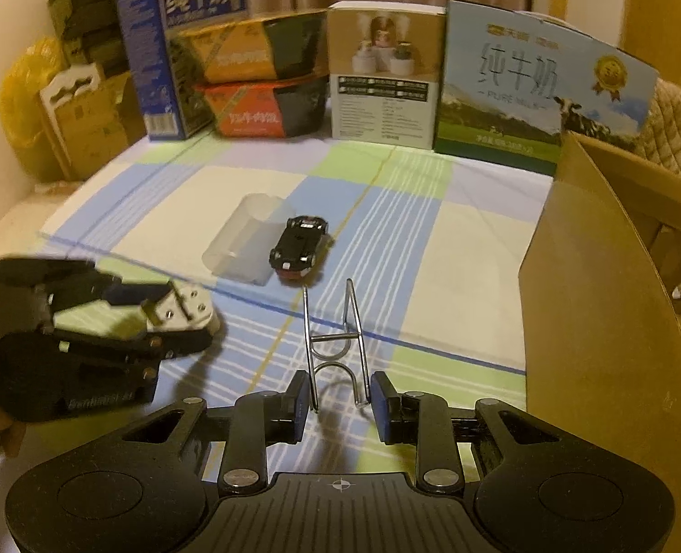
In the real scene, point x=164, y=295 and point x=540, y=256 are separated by 25.6 cm, point to point.
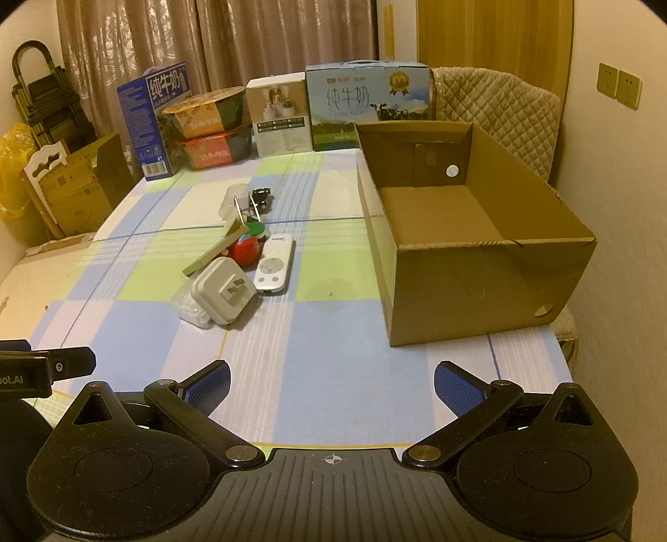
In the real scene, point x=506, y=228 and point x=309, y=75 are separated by 49.2 cm, point to point.
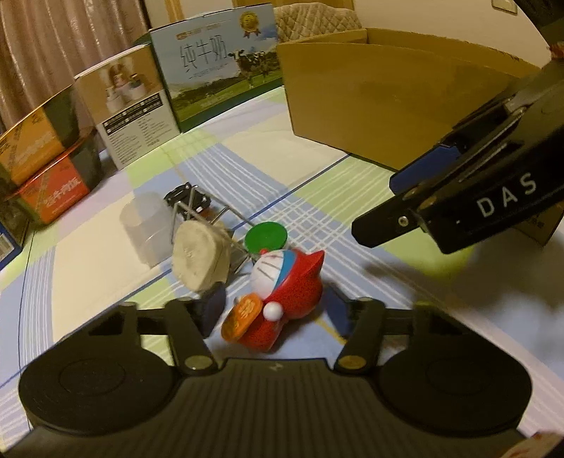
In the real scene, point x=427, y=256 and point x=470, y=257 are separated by 3.9 cm, point to point.
